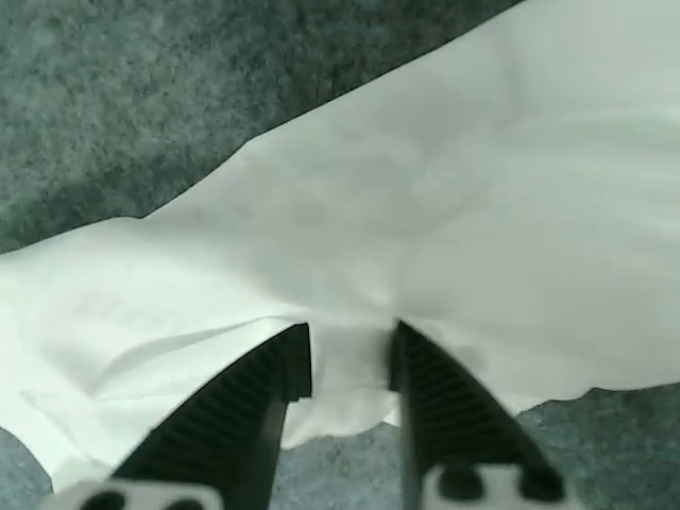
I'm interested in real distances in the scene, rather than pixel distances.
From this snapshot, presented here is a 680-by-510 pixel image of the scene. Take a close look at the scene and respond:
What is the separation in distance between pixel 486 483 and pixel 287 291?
0.297ft

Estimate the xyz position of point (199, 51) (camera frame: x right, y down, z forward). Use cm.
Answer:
(-4.2, -6.2, 14.5)

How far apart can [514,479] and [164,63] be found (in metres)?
0.143

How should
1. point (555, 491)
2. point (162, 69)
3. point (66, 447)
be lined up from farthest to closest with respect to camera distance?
point (66, 447) > point (162, 69) > point (555, 491)

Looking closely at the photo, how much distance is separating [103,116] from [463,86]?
11.3cm

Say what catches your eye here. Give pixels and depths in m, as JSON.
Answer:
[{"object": "white shirt", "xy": [425, 211], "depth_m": 0.155}]

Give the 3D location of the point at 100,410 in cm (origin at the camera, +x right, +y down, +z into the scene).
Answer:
(-8.6, 5.5, 17.3)

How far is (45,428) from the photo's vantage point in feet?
0.593

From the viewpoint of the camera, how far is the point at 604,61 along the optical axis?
0.475 ft

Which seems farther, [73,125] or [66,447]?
[66,447]

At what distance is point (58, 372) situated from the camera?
16.6cm

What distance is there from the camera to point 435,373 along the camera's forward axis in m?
0.114

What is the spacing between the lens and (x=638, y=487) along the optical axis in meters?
0.204

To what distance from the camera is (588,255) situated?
0.521 feet

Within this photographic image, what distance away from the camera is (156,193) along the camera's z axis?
16.1 cm

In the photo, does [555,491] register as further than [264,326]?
No

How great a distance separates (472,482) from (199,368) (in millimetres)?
110

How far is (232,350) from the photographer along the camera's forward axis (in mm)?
159
